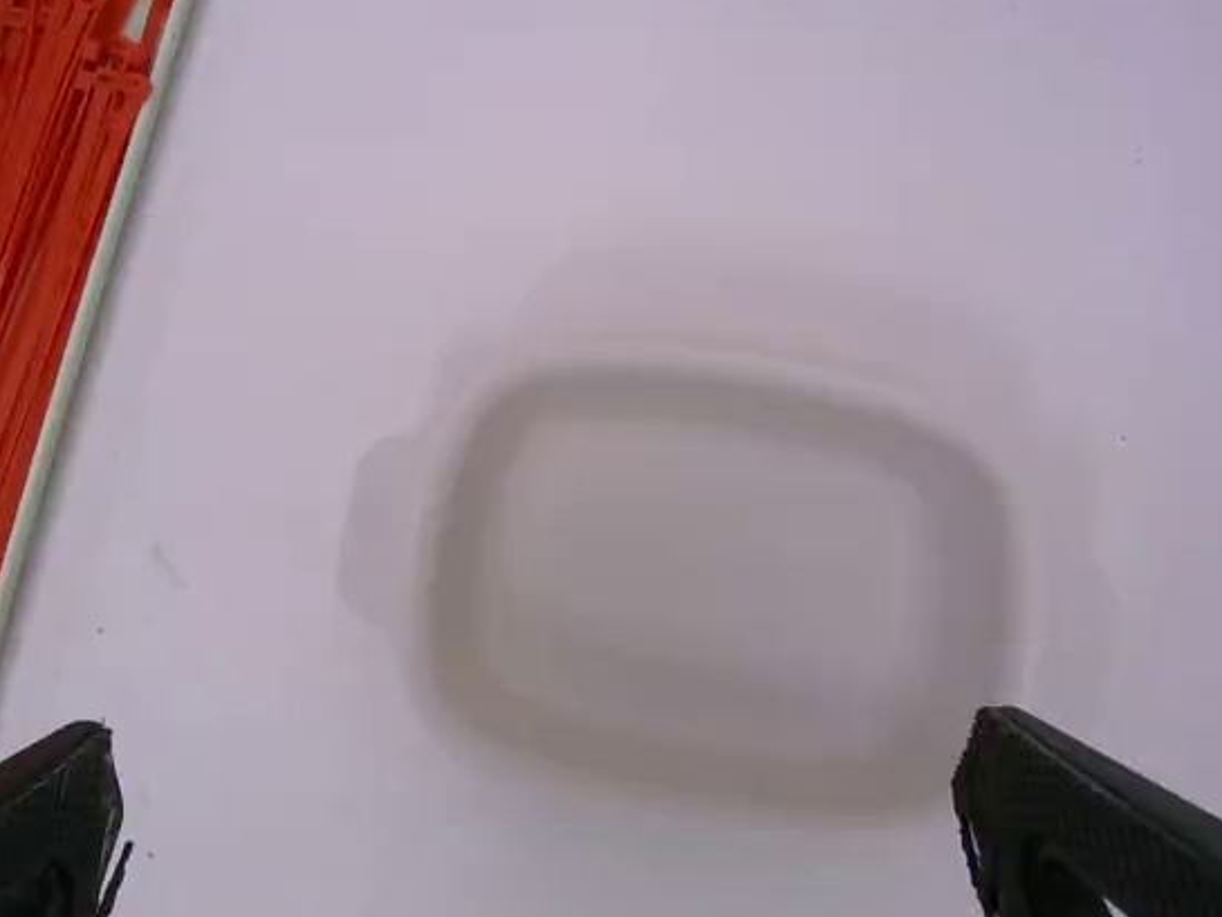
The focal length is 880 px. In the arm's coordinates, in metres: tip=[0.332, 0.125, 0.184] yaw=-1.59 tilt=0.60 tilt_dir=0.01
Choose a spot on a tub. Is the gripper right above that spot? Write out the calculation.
Tub: pixel (716, 568)
Where the gripper would land: (561, 632)
Offset right in the image ≈ 0.055 m
Offset up in the image ≈ 0.022 m
Image right, in the arm's axes = (cos(yaw), sin(yaw)) = (cos(-1.59), sin(-1.59)) = (-0.019, -1.000)
Image up, in the arm's axes = (-sin(yaw), cos(yaw)) = (1.000, -0.019)
Move = offset right × image right + offset up × image up = 0.055 × (-0.019, -1.000) + 0.022 × (1.000, -0.019) = (0.021, -0.055) m
Target = tip + move = (0.332, 0.125) + (0.021, -0.055) = (0.353, 0.070) m
Distance to move = √(0.021² + (-0.055)²) = 0.059 m
Lined up (within 0.02 m)? 0.059 ≥ 0.02, so no
